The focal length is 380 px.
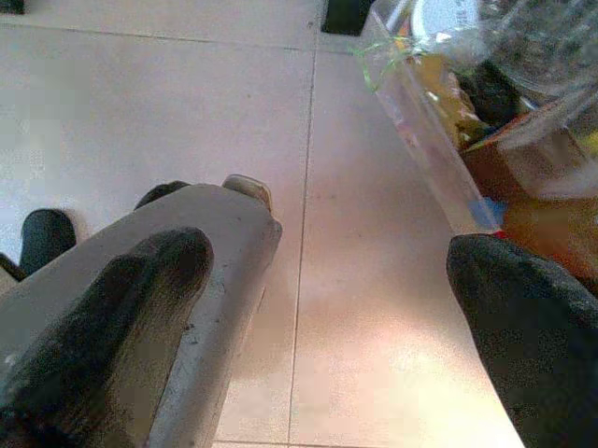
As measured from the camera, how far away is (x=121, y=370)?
0.06 metres

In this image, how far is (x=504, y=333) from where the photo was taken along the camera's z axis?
0.260ft

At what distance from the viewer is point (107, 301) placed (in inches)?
2.58

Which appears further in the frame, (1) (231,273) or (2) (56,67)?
(2) (56,67)

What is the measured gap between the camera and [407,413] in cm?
58.6

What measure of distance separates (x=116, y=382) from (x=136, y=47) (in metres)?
0.61

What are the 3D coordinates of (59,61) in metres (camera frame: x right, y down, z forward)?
(-0.347, -0.229, 0.550)

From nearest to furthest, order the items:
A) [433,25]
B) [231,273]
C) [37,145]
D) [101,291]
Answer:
[101,291] → [231,273] → [433,25] → [37,145]

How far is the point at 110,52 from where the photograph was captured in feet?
1.82

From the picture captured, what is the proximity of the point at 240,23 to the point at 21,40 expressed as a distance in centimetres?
31.4

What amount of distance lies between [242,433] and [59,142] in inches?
20.00

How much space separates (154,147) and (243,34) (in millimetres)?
218

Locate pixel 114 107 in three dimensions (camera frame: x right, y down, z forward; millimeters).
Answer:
(-269, -162, 552)

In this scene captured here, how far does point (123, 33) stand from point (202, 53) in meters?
0.12

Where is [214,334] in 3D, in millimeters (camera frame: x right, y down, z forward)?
(-24, 34, 110)

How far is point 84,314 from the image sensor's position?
6.3cm

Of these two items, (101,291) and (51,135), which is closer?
(101,291)

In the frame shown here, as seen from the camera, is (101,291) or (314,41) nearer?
(101,291)

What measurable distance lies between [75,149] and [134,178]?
0.310 ft

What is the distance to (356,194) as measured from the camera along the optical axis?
577mm

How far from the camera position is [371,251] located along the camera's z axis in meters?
0.58

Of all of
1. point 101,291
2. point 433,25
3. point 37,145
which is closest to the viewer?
point 101,291

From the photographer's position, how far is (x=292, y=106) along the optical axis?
57.4 centimetres
